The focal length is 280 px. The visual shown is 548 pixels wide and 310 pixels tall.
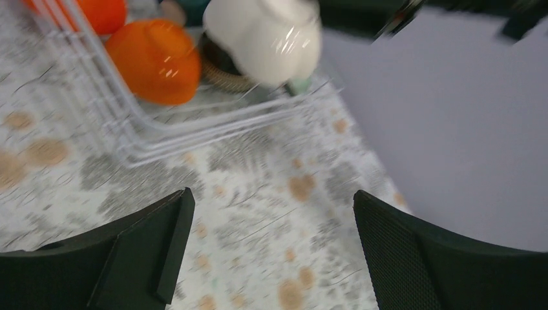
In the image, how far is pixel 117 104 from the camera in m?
0.330

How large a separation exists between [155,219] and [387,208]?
8.9 cm

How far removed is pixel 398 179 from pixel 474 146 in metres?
0.201

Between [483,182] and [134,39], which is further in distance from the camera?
[483,182]

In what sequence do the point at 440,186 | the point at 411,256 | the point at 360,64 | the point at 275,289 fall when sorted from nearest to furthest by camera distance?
the point at 411,256
the point at 275,289
the point at 440,186
the point at 360,64

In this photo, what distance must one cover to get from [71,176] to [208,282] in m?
0.171

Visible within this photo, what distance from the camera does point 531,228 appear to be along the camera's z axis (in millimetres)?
630

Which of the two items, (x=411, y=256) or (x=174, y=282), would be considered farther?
(x=174, y=282)

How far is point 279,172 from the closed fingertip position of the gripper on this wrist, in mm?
312

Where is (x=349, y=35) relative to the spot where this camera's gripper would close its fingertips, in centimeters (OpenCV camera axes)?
(7.4, -13.7, 11.7)

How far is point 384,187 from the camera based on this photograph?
689mm

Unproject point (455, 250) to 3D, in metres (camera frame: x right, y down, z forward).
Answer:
(0.044, 0.022, 0.067)

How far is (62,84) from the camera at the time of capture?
0.982 feet

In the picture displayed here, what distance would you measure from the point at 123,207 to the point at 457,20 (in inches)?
31.18

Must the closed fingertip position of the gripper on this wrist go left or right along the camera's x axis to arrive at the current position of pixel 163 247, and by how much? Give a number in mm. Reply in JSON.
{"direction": "left", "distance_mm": 42}

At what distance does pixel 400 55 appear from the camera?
74.2cm

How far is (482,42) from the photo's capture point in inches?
24.87

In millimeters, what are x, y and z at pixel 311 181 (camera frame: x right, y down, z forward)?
(66, 43, 506)

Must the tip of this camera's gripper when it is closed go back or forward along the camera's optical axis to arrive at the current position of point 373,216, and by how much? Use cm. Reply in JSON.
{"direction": "back", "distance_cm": 3.1}

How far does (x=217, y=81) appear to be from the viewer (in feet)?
1.302

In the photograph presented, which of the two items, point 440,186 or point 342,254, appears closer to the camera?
point 342,254

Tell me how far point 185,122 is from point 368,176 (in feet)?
1.488

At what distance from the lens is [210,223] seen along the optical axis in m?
0.332

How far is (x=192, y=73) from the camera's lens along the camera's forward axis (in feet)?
1.156

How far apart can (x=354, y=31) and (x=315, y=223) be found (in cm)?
29.7

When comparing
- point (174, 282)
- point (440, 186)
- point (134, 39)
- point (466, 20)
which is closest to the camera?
point (174, 282)

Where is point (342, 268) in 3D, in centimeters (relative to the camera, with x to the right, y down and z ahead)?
(10.6, 17.6, 44.0)
